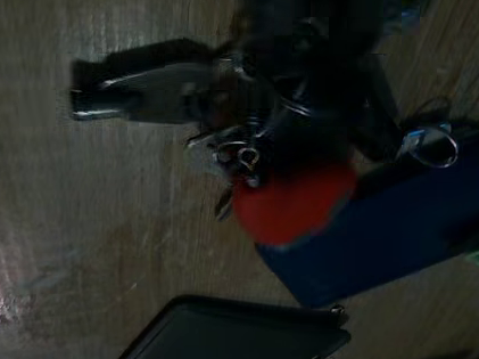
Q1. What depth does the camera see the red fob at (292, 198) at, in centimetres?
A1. Maybe 13.5 cm.

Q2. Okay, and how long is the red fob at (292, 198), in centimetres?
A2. Best guess, 3.7 cm.

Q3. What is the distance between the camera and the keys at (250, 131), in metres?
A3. Depth: 0.127 m.

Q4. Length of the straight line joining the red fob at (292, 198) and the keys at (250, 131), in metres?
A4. Looks like 0.025 m.

